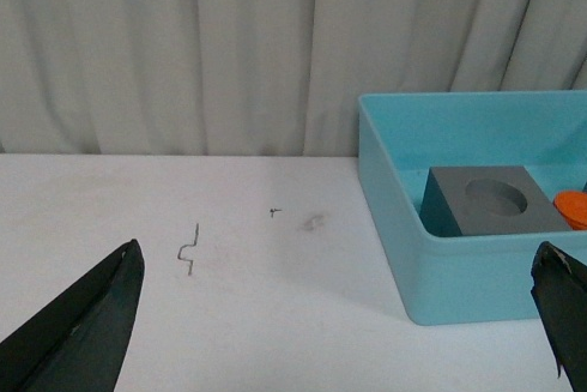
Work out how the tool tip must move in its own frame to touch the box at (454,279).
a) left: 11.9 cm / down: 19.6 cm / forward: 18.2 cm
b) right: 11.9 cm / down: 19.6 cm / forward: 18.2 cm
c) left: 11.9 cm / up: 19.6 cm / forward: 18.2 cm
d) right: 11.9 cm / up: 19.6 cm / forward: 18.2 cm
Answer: b) right: 11.9 cm / down: 19.6 cm / forward: 18.2 cm
